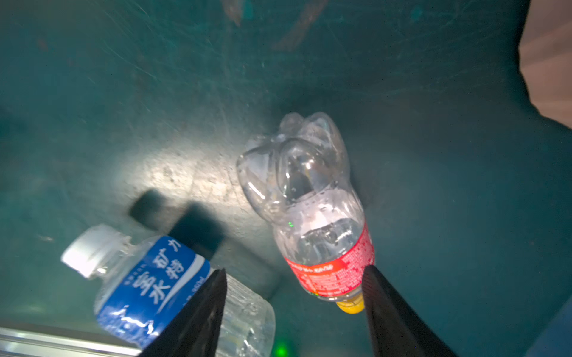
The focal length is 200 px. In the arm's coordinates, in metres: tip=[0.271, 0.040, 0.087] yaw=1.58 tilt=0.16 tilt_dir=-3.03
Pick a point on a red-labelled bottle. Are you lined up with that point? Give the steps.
Red-labelled bottle: pixel (309, 216)
Spot straight below the gripper: (295, 254)
Offset right in the image ≈ 0.007 m
Offset up in the image ≈ 0.023 m
Image right, in the arm's axes = (cos(yaw), sin(yaw)) = (cos(1.58), sin(1.58)) = (-0.009, 1.000)
Image up, in the arm's axes = (-sin(yaw), cos(yaw)) = (-1.000, -0.009)
Move = offset right · image right + offset up · image up = 0.007 · (-0.009, 1.000) + 0.023 · (-1.000, -0.009) = (-0.023, 0.007) m
New position = tip + move = (0.271, 0.040) + (-0.023, 0.007) = (0.248, 0.047) m
Distance to move = √((-0.023)² + 0.007²) = 0.024 m
Lined up (within 0.02 m)? 0.024 ≥ 0.02, so no
